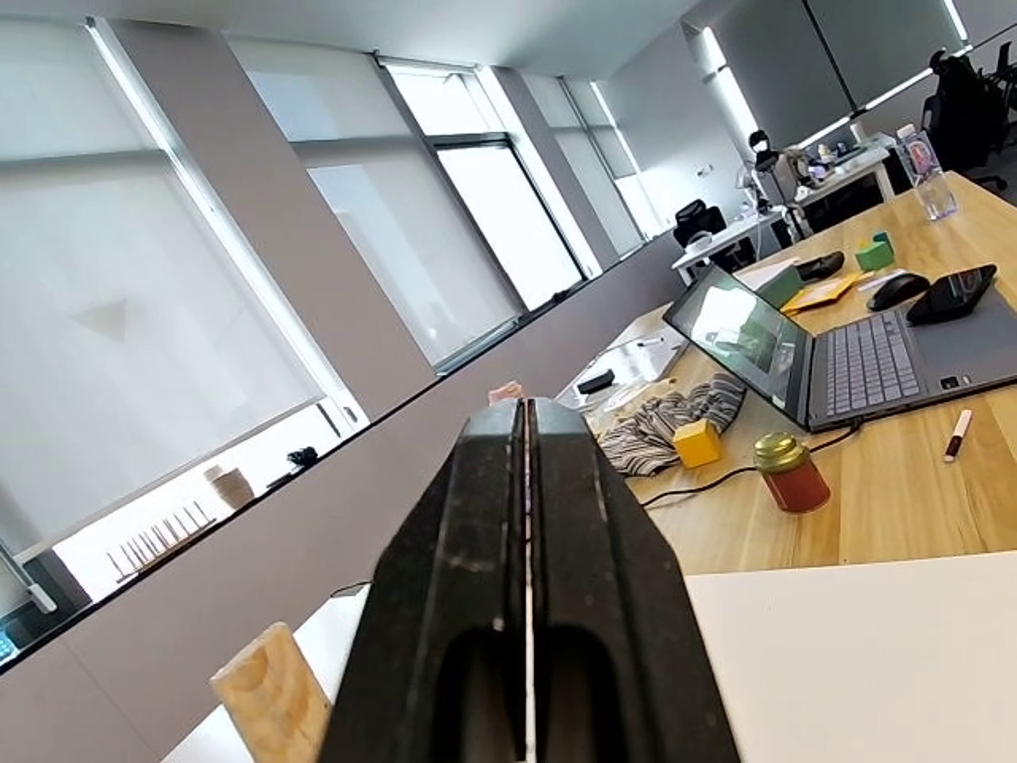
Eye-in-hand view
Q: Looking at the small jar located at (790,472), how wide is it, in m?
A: ~0.05 meters.
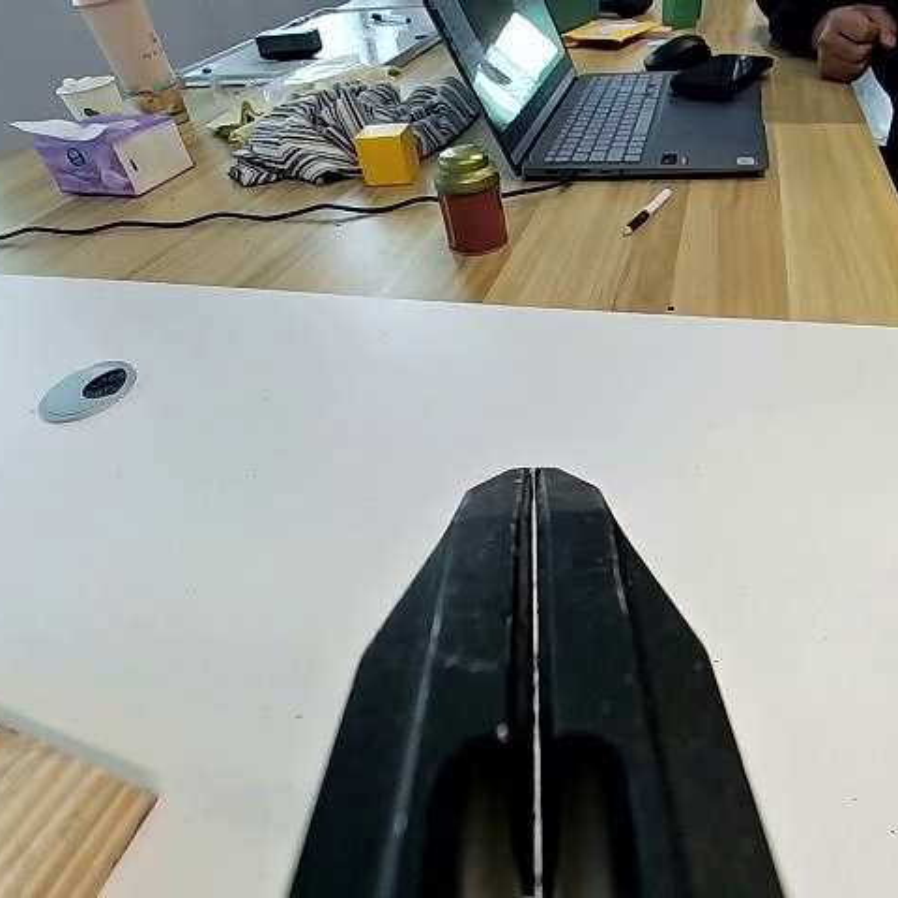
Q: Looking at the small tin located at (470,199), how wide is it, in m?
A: ~0.05 meters.
